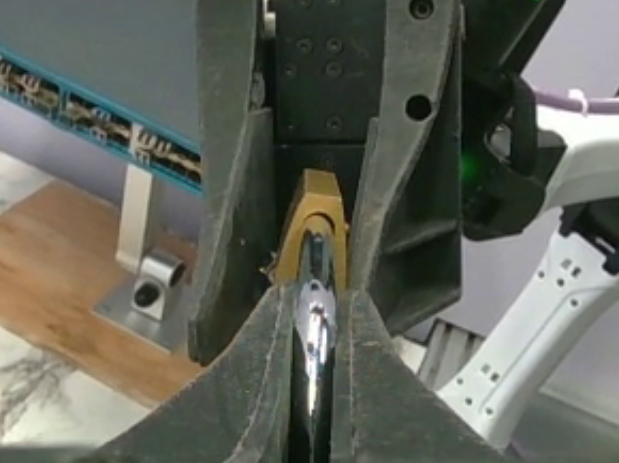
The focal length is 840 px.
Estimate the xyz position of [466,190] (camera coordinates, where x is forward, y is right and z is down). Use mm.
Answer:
(382, 72, -19)

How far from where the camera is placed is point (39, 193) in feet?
3.333

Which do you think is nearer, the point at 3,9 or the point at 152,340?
the point at 3,9

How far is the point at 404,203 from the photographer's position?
0.836 ft

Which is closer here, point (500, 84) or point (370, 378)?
point (370, 378)

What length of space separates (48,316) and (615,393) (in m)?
0.648

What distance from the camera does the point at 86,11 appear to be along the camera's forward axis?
748 mm

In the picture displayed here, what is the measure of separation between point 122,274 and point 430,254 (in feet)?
2.335

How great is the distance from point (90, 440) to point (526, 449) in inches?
17.67

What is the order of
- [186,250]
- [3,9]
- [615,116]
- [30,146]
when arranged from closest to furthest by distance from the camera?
[615,116], [3,9], [186,250], [30,146]

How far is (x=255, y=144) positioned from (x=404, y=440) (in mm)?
177

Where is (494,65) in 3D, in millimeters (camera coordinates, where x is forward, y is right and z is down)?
(347, 78, -70)

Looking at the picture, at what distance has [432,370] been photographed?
0.956 metres

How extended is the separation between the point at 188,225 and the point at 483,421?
19.35 inches

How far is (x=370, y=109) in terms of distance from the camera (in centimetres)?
27.0

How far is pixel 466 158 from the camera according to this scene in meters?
0.381

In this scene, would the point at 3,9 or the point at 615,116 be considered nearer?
the point at 615,116

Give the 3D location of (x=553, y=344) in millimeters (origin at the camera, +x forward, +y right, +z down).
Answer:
(638, 189, 87)

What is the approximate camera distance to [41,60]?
0.661 meters

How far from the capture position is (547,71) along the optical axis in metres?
0.824

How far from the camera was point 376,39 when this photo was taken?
0.873ft

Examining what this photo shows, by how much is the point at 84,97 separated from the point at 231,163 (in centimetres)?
43.1

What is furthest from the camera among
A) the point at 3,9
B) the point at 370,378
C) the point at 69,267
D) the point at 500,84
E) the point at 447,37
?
the point at 69,267
